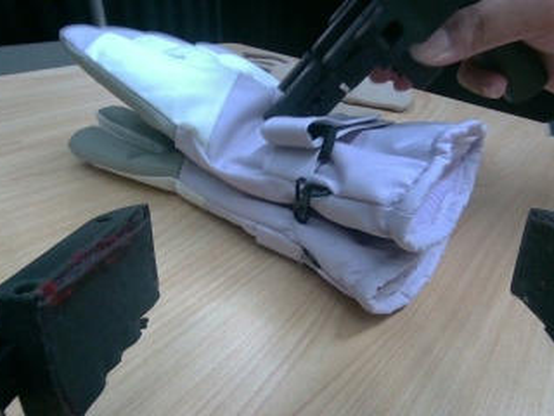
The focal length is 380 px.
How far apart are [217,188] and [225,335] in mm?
85

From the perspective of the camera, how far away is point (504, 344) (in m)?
0.15

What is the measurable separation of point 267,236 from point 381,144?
0.07 metres

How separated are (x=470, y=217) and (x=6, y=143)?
1.105 ft

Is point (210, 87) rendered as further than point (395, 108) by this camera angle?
No

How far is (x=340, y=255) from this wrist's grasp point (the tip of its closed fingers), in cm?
5.3

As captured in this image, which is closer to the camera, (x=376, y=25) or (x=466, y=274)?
(x=376, y=25)

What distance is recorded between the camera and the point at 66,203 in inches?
9.03

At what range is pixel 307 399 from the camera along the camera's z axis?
0.13 meters

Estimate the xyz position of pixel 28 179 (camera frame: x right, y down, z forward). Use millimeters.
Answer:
(-160, -18, 252)

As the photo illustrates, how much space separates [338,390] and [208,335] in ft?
0.18

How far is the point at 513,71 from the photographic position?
191mm

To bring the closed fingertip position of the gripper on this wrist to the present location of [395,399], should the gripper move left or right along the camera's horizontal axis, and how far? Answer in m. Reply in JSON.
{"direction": "right", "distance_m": 0.026}

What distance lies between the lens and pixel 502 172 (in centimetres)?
28.1

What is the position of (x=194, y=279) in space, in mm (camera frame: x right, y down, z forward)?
(-39, 34, 180)

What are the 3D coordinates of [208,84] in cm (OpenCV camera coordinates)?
(-3.6, -6.5, 20.0)

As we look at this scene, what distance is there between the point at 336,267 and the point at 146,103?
0.424ft

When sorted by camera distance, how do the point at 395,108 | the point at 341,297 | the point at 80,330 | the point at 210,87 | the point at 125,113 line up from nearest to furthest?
1. the point at 80,330
2. the point at 341,297
3. the point at 210,87
4. the point at 125,113
5. the point at 395,108

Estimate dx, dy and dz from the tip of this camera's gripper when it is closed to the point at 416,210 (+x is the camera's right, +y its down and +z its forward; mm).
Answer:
(36, -7, 27)

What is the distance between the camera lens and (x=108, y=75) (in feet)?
0.68

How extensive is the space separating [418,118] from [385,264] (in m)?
0.26

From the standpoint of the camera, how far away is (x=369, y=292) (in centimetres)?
15.3

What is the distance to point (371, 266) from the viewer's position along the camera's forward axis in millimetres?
158

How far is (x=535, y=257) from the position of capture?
81 millimetres

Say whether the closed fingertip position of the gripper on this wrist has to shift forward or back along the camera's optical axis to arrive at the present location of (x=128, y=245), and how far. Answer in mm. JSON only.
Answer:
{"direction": "back", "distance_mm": 36}

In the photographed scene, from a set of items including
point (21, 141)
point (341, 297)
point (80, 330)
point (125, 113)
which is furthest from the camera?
point (21, 141)

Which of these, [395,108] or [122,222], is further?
[395,108]
